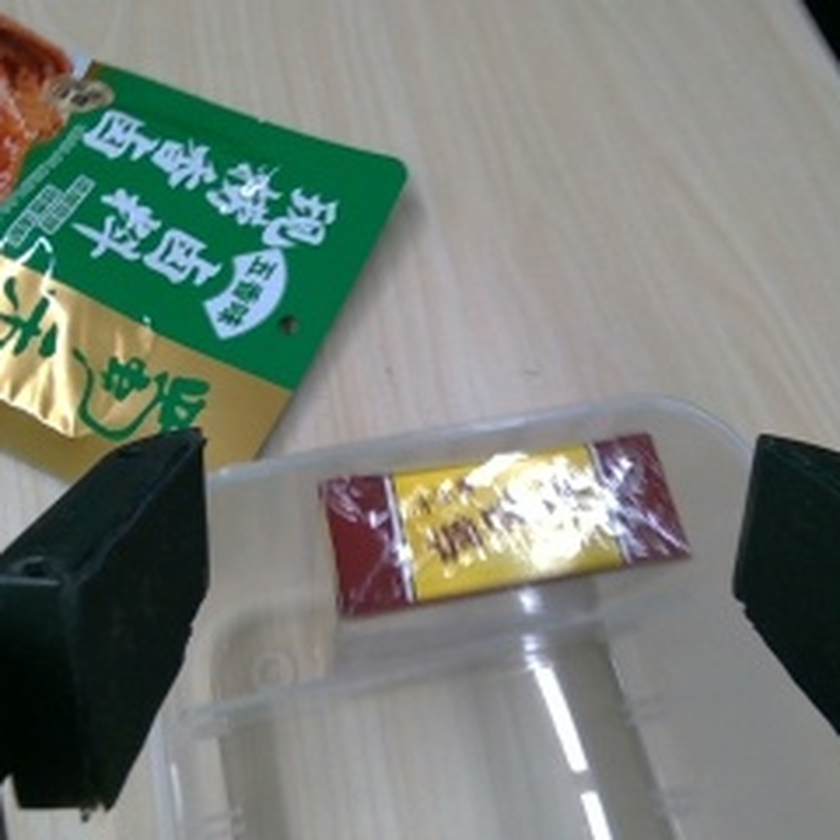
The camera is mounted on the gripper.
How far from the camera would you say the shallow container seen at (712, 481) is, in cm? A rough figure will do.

18 centimetres

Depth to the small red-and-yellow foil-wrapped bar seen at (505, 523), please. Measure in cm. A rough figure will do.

12 centimetres

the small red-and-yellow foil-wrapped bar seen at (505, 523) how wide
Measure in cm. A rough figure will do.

2 centimetres

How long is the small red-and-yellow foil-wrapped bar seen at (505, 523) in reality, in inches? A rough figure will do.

2 inches

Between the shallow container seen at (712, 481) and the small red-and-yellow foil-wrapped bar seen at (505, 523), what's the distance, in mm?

83 millimetres

